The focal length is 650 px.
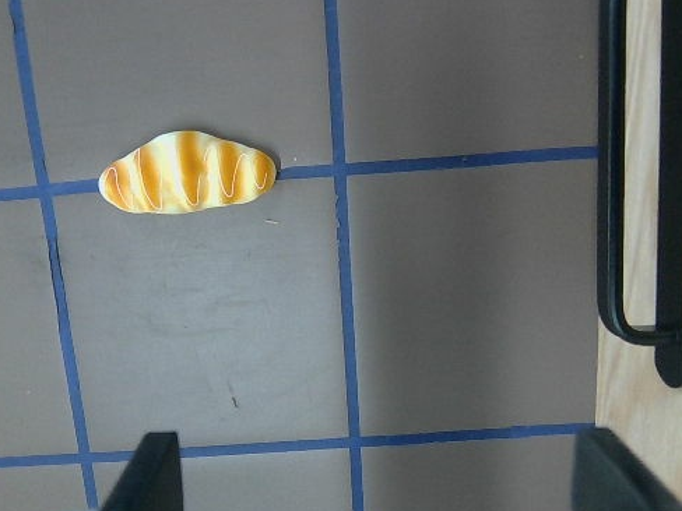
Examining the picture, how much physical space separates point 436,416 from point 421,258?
0.463ft

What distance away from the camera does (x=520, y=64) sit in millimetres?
511

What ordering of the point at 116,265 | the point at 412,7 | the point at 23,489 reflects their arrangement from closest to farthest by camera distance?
the point at 412,7, the point at 116,265, the point at 23,489

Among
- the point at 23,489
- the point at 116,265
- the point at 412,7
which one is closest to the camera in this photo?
the point at 412,7

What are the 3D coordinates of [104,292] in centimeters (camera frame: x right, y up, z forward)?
(-19.7, -3.1, 54.1)

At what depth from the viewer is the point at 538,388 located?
1.844 feet

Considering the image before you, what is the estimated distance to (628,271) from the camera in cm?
35.9

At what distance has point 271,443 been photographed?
568 millimetres

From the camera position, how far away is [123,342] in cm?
54.9

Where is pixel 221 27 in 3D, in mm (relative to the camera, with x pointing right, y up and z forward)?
(-91, 174, 503)

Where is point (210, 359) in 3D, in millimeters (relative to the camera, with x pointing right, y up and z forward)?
(-111, -89, 553)

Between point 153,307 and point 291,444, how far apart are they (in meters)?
0.169

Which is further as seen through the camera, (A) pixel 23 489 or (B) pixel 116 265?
(A) pixel 23 489

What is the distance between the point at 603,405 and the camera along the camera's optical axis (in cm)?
39.4

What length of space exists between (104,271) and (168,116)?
0.138 meters

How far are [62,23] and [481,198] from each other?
35.2 centimetres

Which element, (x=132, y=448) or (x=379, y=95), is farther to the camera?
(x=132, y=448)

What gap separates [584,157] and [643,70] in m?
0.186

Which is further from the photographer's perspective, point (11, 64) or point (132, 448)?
point (132, 448)

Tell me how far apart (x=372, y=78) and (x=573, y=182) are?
180 millimetres

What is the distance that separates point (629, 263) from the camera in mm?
358

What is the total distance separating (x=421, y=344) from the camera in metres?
0.553

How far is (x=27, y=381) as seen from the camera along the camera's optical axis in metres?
0.555
